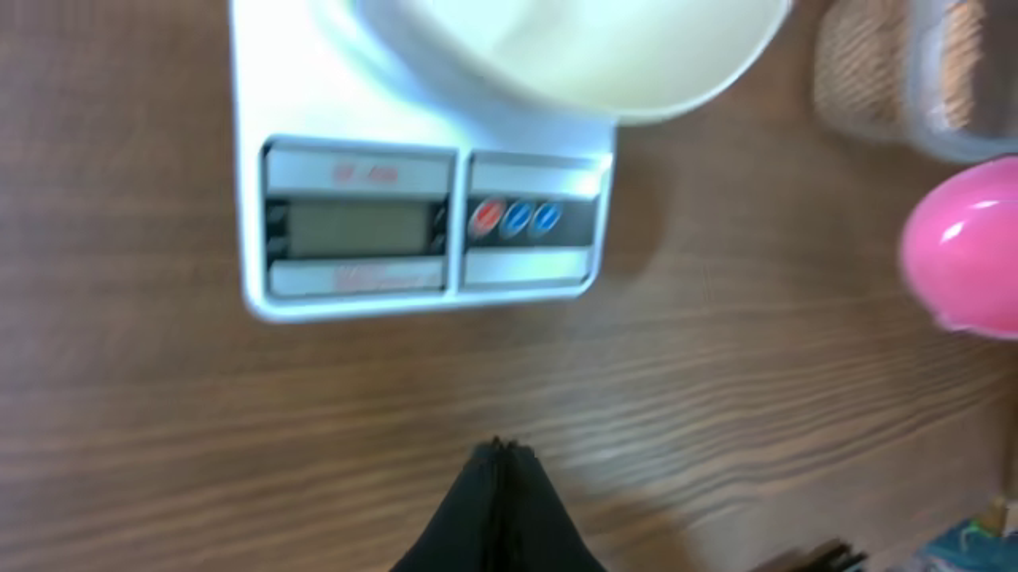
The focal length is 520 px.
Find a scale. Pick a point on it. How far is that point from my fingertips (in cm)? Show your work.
Where the fingertips would meet: pixel (505, 469), depth: about 9.5 cm
Scale: pixel (425, 188), depth: about 19.3 cm
Forward = object depth - fingertip depth = 19.3 - 9.5 = 9.8 cm
Right of the fingertips: about -3.1 cm
Down from the fingertips: about -7.1 cm
Total distance = sqrt(forward^2 + right^2 + down^2) = sqrt(9.8^2 + (-3.1)^2 + (-7.1)^2) = 12.5 cm
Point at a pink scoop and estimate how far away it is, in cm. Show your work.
Position in the image: (959, 243)
Edges: (959, 175), (959, 329)
Span in pixels = 329 - 175 = 154 px
Actual span: about 6.5 cm
Depth = focal length * actual span / span in pixels = 520 * 6.5 / 154 = 21.9 cm
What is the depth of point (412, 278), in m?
0.20
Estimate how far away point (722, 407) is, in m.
0.34
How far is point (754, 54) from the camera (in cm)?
15.0
